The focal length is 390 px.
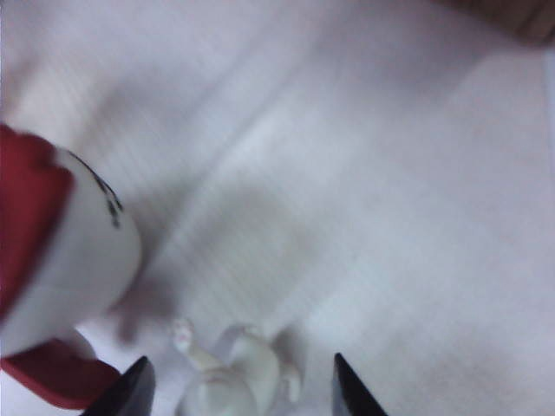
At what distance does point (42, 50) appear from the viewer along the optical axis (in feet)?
0.657

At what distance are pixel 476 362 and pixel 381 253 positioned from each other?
1.70 inches

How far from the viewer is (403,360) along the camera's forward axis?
127 millimetres

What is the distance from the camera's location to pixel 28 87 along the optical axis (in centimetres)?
19.6

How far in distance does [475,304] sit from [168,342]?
107 millimetres

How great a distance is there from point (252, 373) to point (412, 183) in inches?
3.28

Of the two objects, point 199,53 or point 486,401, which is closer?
point 486,401

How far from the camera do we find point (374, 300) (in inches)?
5.26

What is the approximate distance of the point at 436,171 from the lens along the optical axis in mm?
140

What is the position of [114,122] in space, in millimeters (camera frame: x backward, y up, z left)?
(-178, 38, 75)

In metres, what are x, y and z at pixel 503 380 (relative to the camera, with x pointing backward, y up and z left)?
(-0.119, -0.053, -0.067)

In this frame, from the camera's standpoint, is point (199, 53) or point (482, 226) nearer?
point (482, 226)

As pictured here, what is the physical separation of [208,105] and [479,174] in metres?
0.110

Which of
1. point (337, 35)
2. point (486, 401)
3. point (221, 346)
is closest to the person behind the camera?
point (486, 401)

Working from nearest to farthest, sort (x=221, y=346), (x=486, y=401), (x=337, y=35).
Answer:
(x=486, y=401) < (x=221, y=346) < (x=337, y=35)

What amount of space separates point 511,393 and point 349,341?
49mm

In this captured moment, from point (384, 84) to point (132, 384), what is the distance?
131 millimetres

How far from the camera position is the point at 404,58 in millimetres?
155

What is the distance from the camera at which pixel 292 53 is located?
167 mm

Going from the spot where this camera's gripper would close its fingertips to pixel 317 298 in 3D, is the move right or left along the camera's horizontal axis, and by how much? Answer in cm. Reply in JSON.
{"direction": "right", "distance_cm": 2.1}

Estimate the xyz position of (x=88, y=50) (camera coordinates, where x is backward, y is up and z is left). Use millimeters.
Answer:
(-193, 76, 94)

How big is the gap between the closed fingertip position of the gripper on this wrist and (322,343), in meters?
0.045

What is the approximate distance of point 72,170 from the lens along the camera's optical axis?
0.361ft

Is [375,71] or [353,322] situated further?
[375,71]

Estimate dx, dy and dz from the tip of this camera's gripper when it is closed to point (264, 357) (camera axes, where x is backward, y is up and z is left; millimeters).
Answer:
(-28, -10, -3)

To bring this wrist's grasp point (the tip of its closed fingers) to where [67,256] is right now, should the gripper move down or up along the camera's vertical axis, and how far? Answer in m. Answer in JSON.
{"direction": "up", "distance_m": 0.024}

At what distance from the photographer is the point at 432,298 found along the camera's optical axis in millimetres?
130
